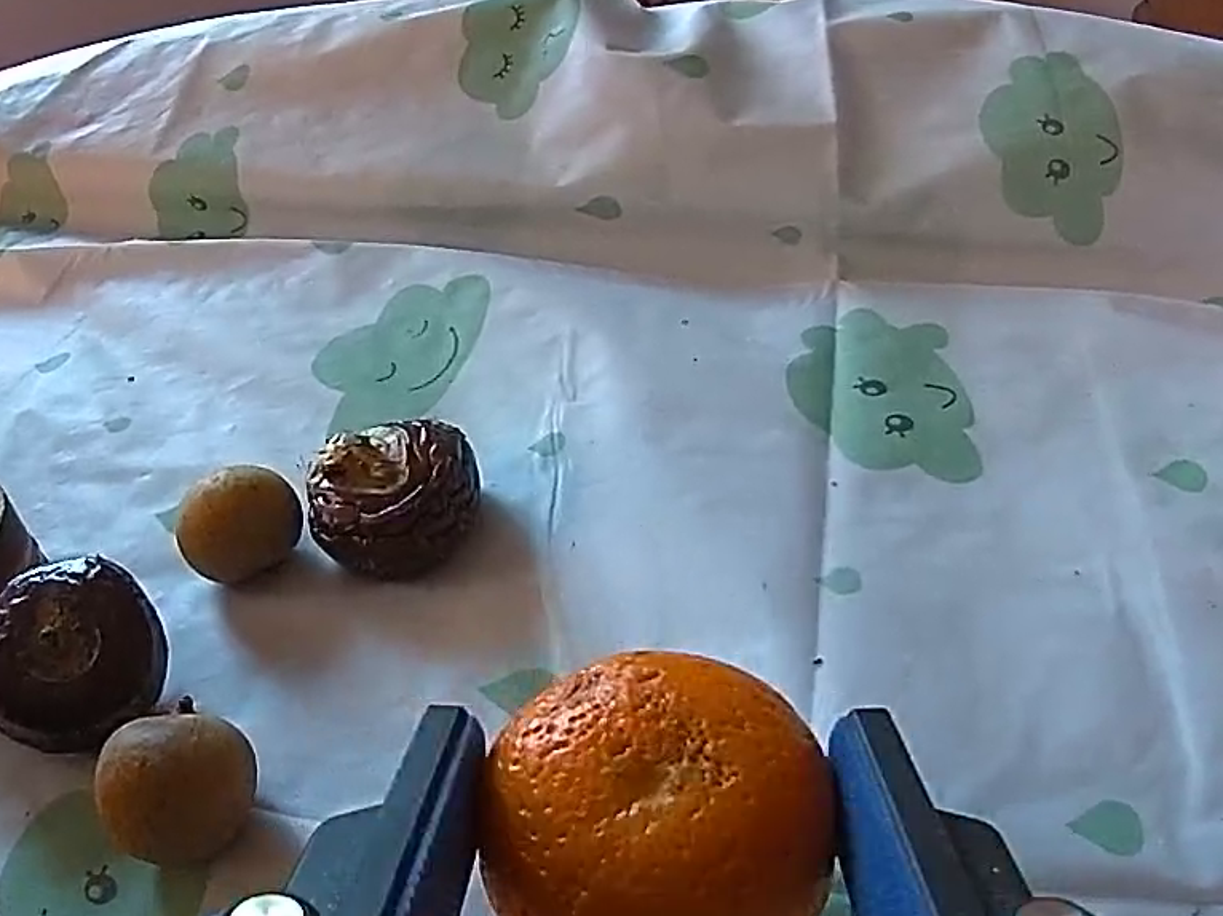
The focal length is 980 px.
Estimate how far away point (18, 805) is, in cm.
15.2
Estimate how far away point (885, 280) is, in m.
0.267
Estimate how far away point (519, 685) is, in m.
0.173
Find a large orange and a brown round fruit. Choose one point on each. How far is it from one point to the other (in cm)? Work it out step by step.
Large orange: at (660, 792), depth ≈ 10.4 cm
Brown round fruit: at (243, 511), depth ≈ 18.7 cm
Difference in the image plane ≈ 8.8 cm
Depth difference = 18.7 - 10.4 = 8.3 cm
Straight-line distance = √(difference in the image plane² + depth difference²) = √(8.8² + 8.3²) = 12.1 cm
